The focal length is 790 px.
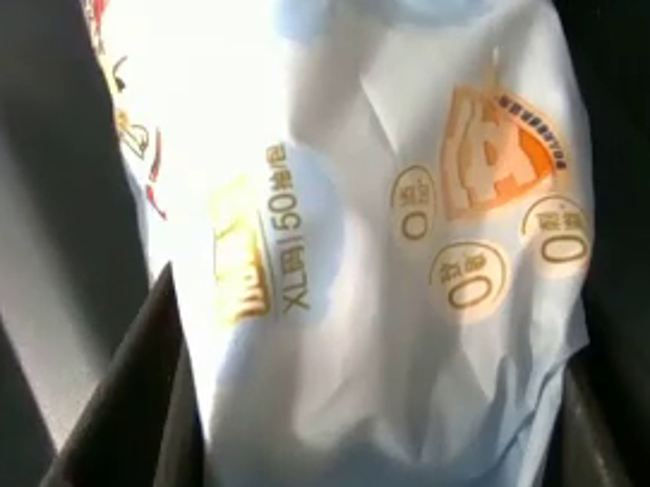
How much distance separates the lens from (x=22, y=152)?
0.693ft

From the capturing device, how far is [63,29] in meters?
0.224

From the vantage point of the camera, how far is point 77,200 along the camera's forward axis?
0.678ft

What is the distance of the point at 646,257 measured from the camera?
21.5cm

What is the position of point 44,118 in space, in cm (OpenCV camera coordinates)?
(-7.7, -3.4, 21.5)

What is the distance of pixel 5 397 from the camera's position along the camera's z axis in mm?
190

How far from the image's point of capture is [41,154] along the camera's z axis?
0.211m

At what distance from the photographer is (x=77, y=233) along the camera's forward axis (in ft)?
0.668

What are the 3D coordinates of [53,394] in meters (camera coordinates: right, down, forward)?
(-0.067, 0.037, 0.190)

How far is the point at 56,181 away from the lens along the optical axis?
208 millimetres

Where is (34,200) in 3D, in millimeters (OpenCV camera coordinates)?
(-77, -11, 207)

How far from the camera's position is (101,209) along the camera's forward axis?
0.206 metres
